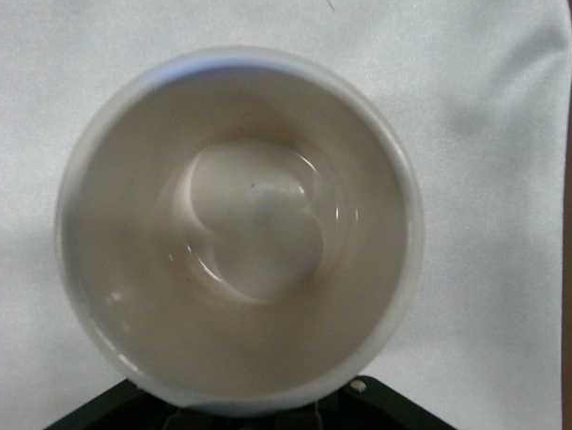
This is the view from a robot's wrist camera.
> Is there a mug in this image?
yes
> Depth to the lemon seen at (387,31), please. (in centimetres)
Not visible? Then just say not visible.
not visible
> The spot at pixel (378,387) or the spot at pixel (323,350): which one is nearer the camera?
The spot at pixel (378,387) sits closer.
